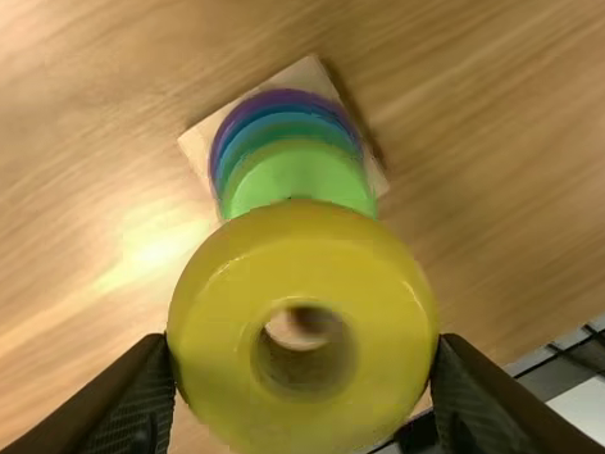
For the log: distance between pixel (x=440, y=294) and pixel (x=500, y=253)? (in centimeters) That's roughly 4.5 centimeters.
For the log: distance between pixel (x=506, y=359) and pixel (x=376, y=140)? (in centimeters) That's roughly 17.0 centimeters.
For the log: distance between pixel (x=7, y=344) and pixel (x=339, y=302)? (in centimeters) That's roughly 29.1 centimeters.
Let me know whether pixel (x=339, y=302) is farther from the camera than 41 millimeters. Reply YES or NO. YES
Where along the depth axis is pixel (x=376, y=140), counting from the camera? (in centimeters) Estimated at 28.4 centimeters.
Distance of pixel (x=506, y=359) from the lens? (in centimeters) Its depth is about 33.2 centimeters.
